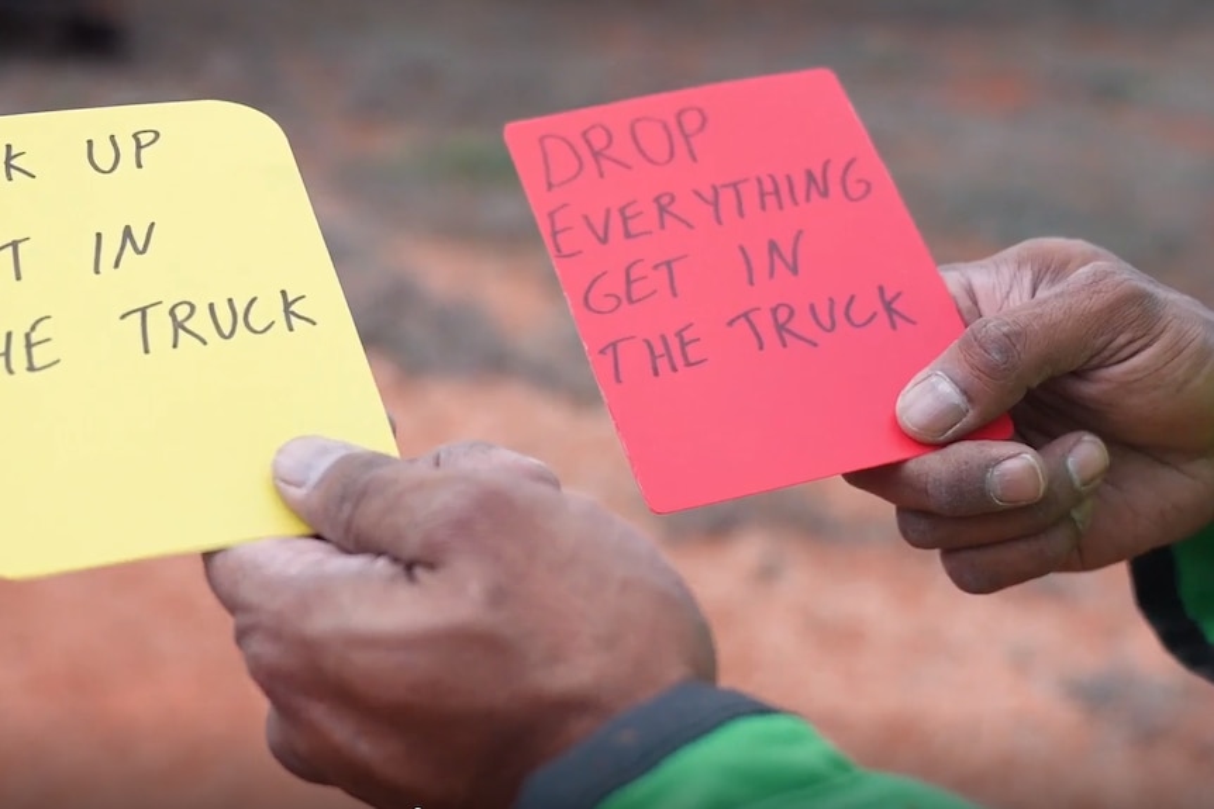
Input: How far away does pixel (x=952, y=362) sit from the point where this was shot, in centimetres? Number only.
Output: 43.9
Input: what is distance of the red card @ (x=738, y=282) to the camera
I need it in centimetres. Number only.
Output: 45.0
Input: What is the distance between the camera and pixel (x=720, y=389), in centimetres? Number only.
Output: 43.6
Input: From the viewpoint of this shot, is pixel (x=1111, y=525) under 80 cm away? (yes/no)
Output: Yes
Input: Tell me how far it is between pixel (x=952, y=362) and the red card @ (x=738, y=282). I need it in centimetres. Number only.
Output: 5.7
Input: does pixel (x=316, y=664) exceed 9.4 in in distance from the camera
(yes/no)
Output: Yes
